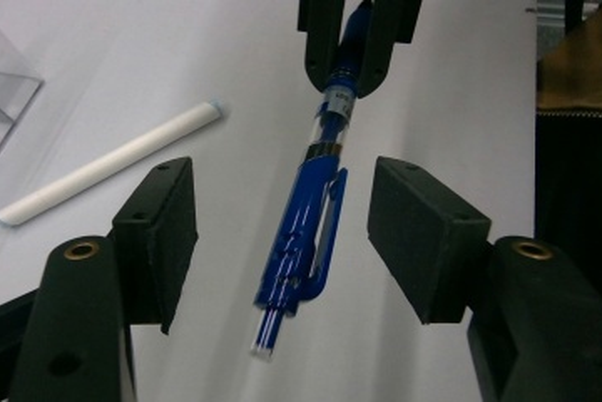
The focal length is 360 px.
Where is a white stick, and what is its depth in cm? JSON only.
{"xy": [42, 200], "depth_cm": 21.3}
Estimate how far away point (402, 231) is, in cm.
8.5
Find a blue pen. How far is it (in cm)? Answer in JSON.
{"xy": [293, 283], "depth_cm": 9.0}
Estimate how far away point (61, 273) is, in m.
0.067
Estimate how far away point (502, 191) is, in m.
0.184
